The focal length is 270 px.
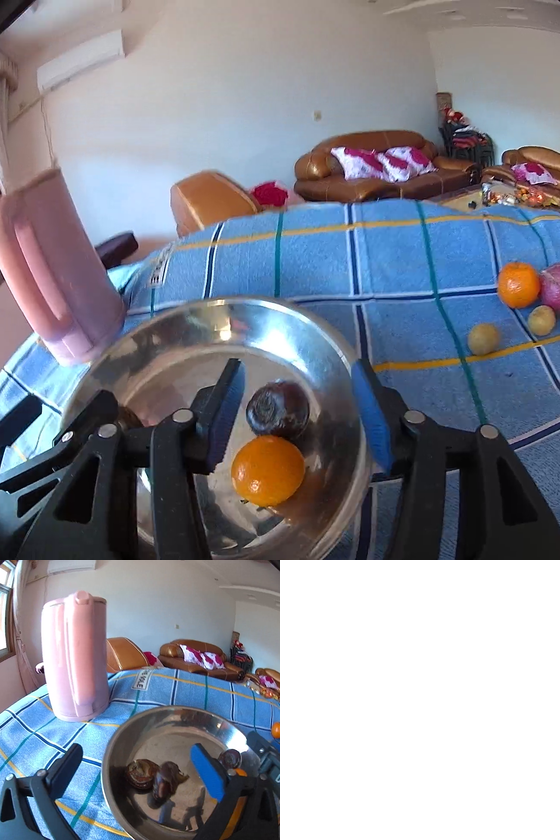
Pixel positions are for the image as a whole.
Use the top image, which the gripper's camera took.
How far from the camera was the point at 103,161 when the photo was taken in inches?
66.43

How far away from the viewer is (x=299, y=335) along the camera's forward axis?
188 mm

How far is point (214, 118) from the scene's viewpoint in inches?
78.11

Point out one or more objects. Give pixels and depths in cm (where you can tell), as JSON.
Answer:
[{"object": "steel bowl", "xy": [328, 345], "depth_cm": 16.4}, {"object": "orange", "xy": [269, 470], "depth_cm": 10.3}, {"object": "tall pink kettle", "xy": [50, 263]}]

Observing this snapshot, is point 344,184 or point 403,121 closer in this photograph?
point 344,184

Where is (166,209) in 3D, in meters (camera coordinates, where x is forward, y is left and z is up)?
(2.113, 0.989, 0.618)

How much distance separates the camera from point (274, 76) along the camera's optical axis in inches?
79.39

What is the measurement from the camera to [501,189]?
1.416 m

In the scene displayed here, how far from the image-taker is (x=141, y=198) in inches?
77.46

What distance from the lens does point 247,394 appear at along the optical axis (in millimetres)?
179

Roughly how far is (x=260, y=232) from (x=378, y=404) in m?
0.241

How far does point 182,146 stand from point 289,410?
2359 millimetres

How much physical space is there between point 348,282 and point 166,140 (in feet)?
7.460

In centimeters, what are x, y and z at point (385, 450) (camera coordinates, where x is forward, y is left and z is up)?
(6.1, -3.0, -5.0)

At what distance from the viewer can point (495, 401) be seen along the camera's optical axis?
4.62 inches

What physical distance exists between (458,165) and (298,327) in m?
3.385

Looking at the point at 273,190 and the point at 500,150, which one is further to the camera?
the point at 500,150

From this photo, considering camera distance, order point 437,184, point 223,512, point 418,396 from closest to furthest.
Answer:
1. point 223,512
2. point 418,396
3. point 437,184
